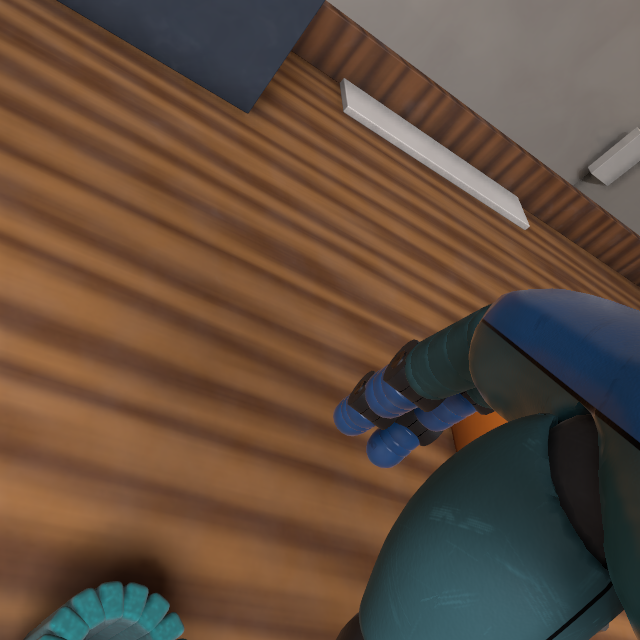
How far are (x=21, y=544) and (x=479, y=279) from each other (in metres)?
0.648

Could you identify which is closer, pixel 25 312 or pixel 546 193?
pixel 25 312

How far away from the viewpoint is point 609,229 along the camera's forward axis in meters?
1.147

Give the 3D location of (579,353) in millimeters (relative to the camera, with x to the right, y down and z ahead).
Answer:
(40, 5, 91)

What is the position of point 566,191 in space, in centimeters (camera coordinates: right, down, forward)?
(44.5, -23.2, 107.2)

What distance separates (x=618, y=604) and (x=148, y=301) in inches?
15.61

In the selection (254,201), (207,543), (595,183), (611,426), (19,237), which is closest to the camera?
(611,426)

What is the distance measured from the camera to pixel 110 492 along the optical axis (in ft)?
1.111

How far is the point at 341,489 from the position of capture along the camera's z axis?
0.445 m

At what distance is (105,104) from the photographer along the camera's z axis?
53.3 cm

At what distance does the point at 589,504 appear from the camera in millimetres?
75

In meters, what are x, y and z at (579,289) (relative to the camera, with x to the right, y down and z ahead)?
(0.451, -0.053, 1.033)

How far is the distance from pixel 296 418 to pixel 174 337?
11.1 centimetres

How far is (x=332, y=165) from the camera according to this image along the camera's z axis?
2.405 feet

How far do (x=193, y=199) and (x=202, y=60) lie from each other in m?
0.191

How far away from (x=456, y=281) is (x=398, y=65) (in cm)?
35.3

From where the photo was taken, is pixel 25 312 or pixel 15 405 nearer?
pixel 15 405

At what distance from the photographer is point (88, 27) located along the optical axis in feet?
1.917

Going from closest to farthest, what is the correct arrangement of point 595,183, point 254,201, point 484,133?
1. point 254,201
2. point 484,133
3. point 595,183

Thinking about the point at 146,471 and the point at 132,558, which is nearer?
the point at 132,558

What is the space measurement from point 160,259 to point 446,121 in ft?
2.122

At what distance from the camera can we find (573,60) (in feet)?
6.391

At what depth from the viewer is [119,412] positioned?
0.370 m
